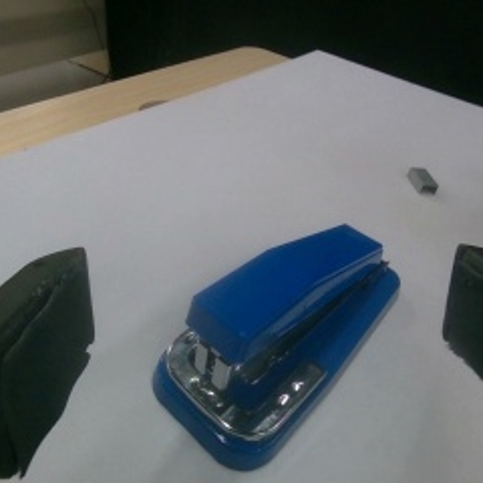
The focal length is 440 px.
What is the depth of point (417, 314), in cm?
22.5
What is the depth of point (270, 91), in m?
0.43
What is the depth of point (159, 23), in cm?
118.9
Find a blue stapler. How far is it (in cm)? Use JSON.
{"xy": [282, 318], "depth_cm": 14.7}
